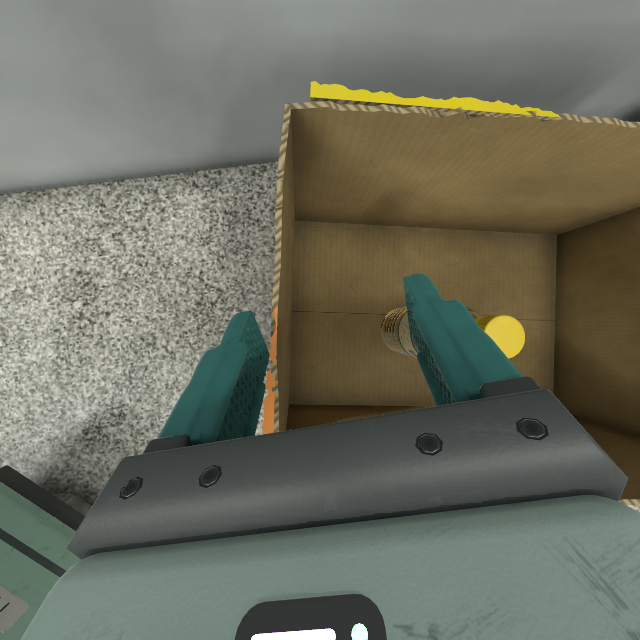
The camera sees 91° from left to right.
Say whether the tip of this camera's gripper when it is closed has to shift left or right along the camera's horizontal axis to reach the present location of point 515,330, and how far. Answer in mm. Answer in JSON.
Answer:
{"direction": "right", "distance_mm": 132}

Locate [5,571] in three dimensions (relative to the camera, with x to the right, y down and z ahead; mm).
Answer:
(-273, 218, 272)

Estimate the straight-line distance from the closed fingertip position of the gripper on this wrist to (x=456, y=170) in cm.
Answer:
23.0

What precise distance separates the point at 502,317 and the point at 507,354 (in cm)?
2.6

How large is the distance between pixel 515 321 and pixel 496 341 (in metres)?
0.02

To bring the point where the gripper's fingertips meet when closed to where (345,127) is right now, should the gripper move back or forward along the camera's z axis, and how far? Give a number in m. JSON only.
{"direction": "forward", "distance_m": 0.075}

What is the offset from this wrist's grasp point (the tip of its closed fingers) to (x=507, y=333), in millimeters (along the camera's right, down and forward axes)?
(126, 10, 67)

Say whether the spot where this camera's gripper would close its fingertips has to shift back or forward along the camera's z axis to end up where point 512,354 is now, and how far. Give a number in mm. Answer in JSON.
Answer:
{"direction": "forward", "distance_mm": 67}

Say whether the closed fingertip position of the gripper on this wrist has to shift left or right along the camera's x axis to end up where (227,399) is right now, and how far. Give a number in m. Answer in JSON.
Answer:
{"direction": "left", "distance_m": 0.036}

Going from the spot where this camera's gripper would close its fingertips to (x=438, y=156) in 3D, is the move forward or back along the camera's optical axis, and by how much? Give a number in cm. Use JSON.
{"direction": "forward", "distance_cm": 11.4}

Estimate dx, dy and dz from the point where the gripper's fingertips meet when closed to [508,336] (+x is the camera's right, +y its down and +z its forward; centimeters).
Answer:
(12.7, 1.2, 6.7)

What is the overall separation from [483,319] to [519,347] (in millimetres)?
30

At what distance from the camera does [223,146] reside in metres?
0.39

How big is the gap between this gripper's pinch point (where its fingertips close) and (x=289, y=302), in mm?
209

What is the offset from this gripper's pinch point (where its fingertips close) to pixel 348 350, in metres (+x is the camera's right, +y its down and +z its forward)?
(0.034, 0.044, 0.288)

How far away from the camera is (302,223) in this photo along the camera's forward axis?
1.440 ft

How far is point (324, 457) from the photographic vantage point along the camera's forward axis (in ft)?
0.20

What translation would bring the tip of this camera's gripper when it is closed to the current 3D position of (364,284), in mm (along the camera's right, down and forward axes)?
(57, -50, 291)

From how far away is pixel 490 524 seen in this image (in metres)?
0.04

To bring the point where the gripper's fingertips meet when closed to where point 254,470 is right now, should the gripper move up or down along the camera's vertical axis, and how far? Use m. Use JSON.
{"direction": "down", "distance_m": 0.030}
